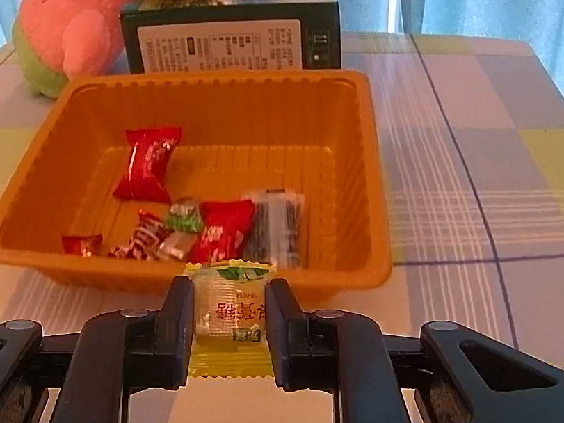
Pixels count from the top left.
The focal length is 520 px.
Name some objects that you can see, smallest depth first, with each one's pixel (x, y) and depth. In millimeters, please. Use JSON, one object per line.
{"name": "clear plastic packet", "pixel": [275, 238], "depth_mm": 364}
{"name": "red candy packet", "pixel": [227, 225], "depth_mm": 367}
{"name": "clear plastic packet", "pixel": [177, 247], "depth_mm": 375}
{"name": "red candy packet", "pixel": [151, 231], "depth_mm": 383}
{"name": "red candy packet", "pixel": [87, 245], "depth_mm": 385}
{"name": "red candy packet", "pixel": [151, 149], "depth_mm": 430}

